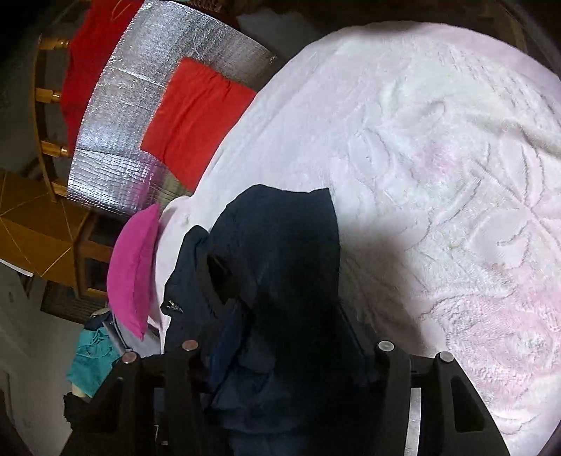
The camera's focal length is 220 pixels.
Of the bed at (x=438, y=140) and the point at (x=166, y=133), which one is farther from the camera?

The point at (x=166, y=133)

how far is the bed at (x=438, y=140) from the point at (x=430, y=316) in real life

133 mm

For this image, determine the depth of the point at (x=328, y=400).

89 mm

